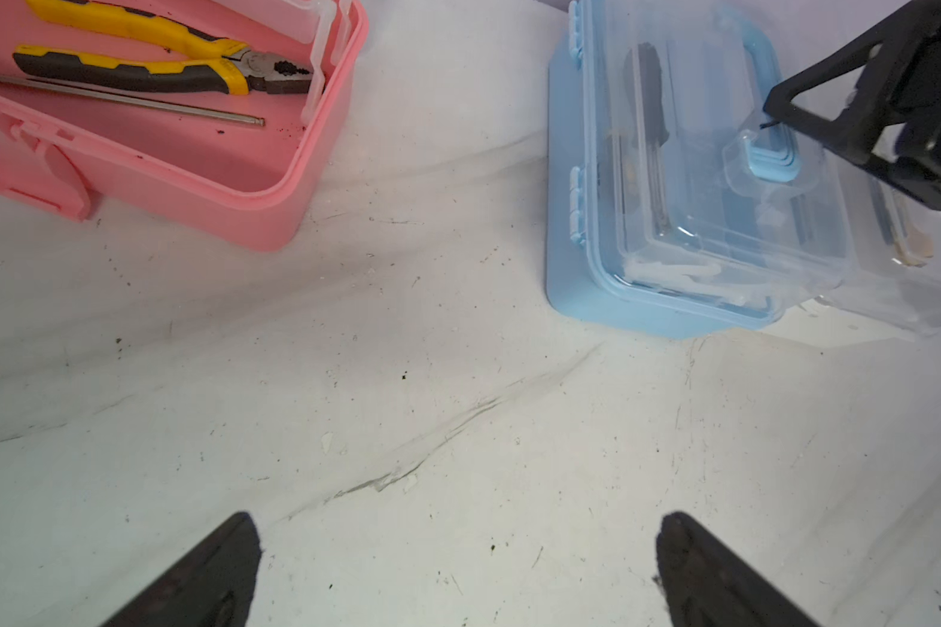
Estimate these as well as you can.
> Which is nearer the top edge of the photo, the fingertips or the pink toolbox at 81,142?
the pink toolbox at 81,142
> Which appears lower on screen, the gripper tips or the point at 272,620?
the point at 272,620
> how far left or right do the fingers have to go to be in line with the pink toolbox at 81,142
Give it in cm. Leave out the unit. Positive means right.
-17.5
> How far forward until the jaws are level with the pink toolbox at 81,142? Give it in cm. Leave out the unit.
13.3
